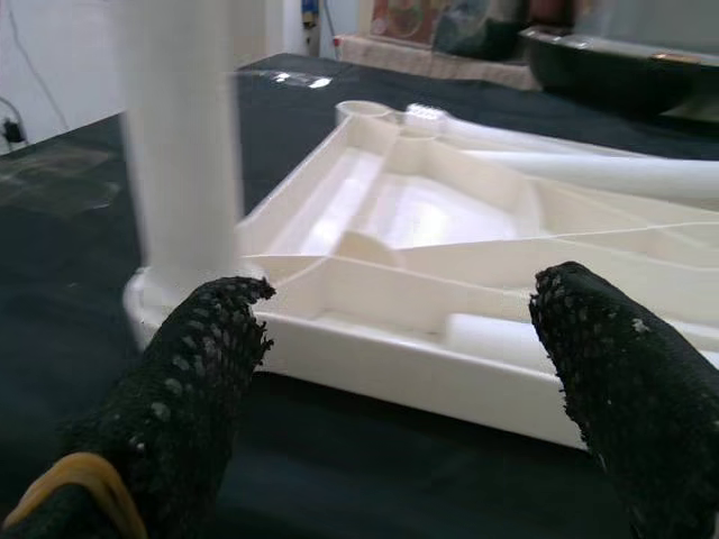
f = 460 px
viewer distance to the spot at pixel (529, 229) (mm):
307
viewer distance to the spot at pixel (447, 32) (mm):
928
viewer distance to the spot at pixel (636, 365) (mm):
69
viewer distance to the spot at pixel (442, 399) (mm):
172
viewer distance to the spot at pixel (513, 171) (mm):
343
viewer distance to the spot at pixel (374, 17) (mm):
1024
